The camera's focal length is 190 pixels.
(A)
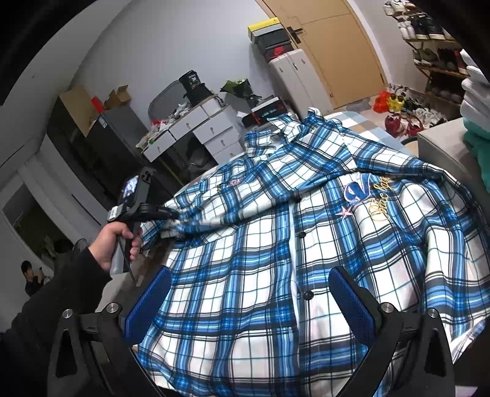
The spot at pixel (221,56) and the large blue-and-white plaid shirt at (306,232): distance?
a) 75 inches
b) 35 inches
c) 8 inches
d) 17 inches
a) 75 inches
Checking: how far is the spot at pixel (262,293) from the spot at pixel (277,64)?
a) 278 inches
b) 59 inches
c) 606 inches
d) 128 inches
b) 59 inches
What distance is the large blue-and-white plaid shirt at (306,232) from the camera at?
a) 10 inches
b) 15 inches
a) 10 inches
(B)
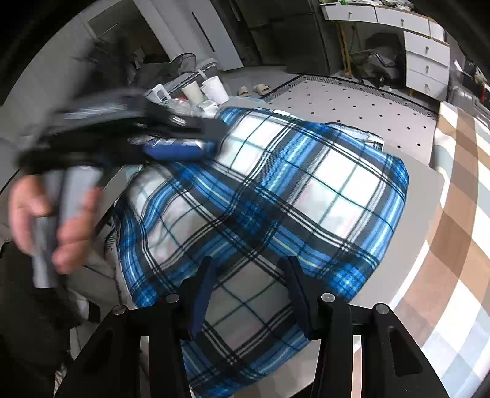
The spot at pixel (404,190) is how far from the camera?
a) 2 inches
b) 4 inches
b) 4 inches
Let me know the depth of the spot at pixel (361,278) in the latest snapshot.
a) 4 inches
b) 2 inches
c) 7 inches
a) 4 inches
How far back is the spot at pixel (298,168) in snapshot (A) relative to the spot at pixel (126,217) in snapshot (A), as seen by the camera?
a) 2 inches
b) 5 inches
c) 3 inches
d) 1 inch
c) 3 inches
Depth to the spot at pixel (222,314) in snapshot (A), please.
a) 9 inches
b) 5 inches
a) 9 inches
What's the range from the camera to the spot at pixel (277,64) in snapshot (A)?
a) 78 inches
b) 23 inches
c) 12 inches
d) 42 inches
d) 42 inches
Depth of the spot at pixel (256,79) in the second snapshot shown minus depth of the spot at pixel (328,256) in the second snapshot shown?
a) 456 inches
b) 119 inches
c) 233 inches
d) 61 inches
d) 61 inches
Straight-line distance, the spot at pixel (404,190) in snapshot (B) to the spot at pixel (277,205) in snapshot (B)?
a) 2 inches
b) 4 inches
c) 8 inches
b) 4 inches
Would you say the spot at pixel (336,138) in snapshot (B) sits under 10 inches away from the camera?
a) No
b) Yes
b) Yes
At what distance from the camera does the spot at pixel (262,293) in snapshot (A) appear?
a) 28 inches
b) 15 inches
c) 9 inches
c) 9 inches
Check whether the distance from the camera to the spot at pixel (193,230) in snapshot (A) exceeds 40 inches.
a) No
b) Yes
a) No
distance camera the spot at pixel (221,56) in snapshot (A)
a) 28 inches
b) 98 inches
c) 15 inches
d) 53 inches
d) 53 inches
